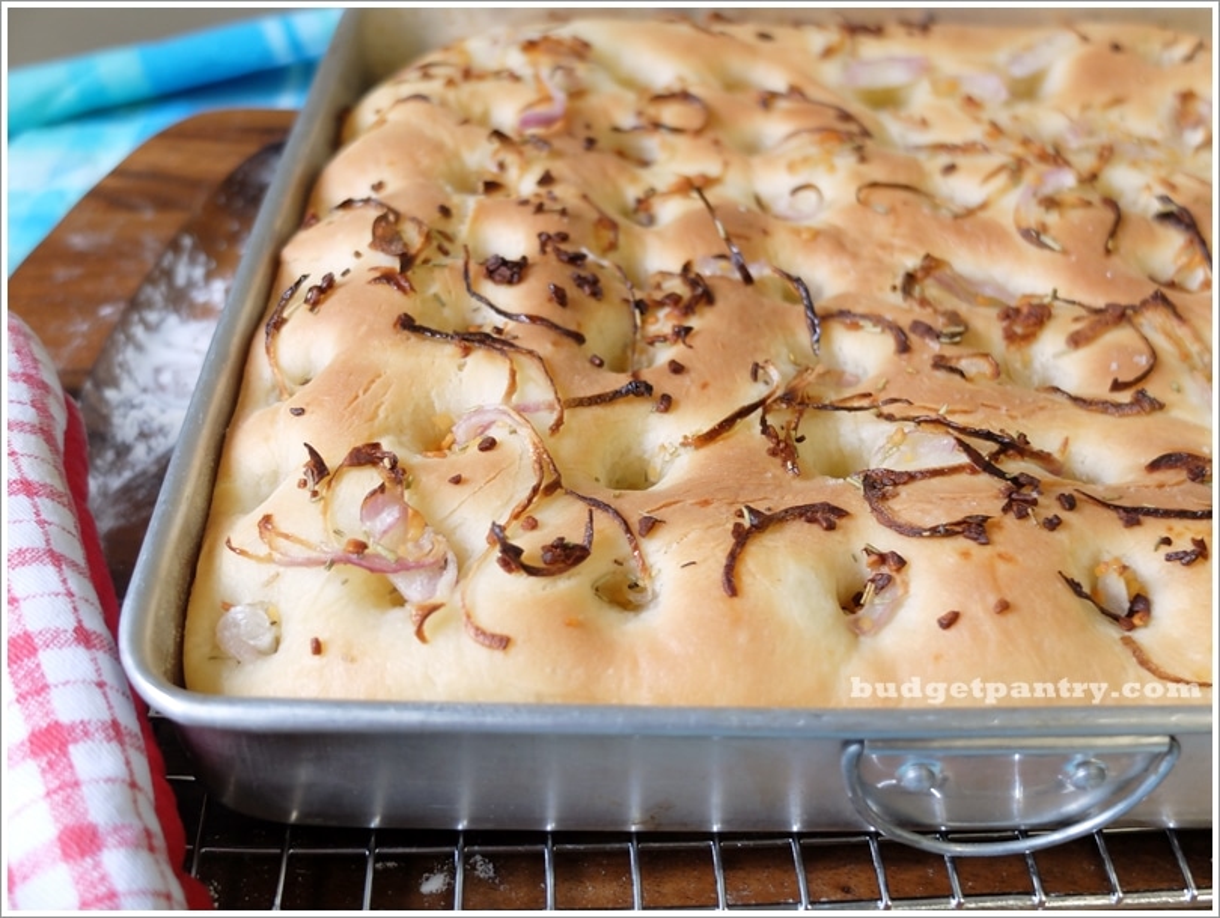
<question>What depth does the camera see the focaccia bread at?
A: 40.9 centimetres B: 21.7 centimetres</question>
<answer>A</answer>
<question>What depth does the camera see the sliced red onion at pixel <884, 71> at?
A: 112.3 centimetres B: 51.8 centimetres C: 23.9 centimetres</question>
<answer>B</answer>
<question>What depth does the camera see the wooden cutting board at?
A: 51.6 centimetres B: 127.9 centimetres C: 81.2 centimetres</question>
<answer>A</answer>
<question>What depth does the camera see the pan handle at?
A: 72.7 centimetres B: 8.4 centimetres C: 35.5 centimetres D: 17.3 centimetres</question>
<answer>C</answer>
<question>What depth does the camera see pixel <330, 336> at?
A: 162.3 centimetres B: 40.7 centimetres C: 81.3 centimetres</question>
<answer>B</answer>
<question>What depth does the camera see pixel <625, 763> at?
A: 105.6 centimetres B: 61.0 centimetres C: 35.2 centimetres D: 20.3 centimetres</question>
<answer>C</answer>
